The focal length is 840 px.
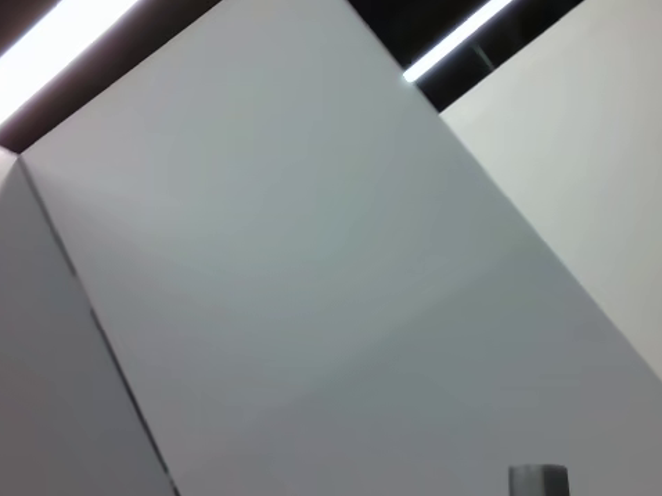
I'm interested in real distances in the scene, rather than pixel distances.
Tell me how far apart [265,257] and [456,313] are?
0.200 m

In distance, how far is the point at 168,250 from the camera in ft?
2.871

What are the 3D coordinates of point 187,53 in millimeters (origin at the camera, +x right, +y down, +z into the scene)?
(-162, -221, 947)

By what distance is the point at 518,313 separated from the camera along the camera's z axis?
732 mm

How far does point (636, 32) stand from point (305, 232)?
8.433 ft

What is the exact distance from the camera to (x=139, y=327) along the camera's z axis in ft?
2.814

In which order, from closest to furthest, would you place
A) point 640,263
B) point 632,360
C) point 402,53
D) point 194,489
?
point 632,360 < point 194,489 < point 640,263 < point 402,53

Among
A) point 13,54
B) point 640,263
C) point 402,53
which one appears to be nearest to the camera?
point 640,263

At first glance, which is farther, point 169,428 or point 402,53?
point 402,53

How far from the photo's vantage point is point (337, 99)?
86.1 cm

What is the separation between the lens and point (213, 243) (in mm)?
859

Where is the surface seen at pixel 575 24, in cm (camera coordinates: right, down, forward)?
(90.5, -83.1, 314.6)

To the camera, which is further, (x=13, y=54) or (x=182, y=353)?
(x=13, y=54)

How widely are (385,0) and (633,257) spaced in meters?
1.999

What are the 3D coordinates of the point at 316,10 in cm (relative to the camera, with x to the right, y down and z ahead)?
(-1.6, -25.7, 90.5)

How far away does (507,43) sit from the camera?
192.53 inches

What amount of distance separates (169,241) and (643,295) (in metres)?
2.180

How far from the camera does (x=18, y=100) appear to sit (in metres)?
3.283

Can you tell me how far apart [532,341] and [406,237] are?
14.9cm

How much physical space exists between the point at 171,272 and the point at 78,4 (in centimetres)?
254.1

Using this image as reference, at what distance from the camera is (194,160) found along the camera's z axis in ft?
2.948

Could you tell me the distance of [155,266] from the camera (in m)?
0.874

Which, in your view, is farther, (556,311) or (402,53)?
(402,53)
